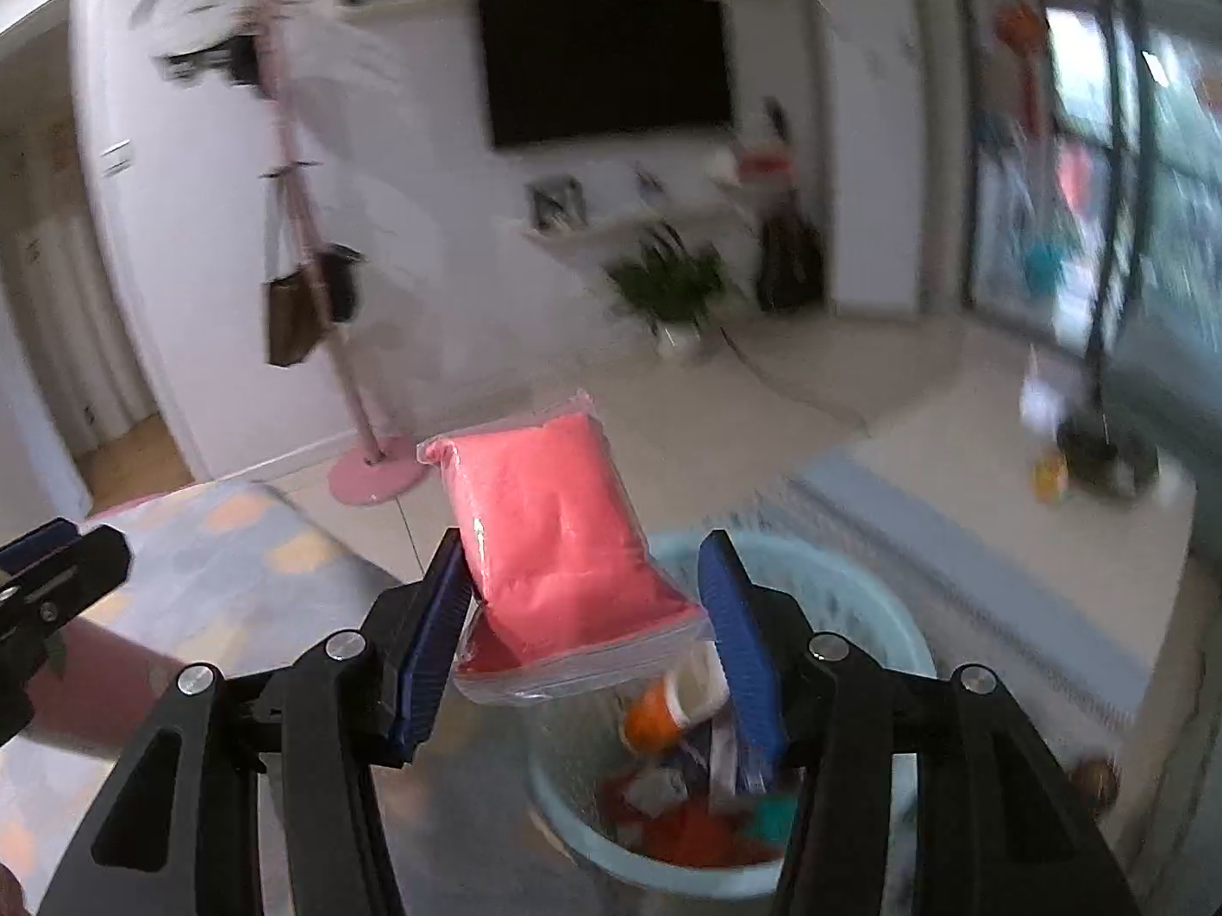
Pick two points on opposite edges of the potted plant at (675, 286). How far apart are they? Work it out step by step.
Physical span: about 38.9 cm
Edge pixels: (641, 243), (704, 322)
Span in the image = sqrt((704 - 641)^2 + (322 - 243)^2) = 101 px
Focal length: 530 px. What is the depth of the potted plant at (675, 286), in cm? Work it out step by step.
Depth = focal length * physical span / span in the image = 530 * 38.9 / 101 = 204.1 cm
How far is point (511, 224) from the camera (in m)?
1.768
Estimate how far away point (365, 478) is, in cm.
160.7
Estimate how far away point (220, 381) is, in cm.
147.5
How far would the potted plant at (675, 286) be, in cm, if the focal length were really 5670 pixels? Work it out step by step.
Depth = focal length * physical span / span in the image = 5670 * 38.9 / 101 = 2183.8 cm
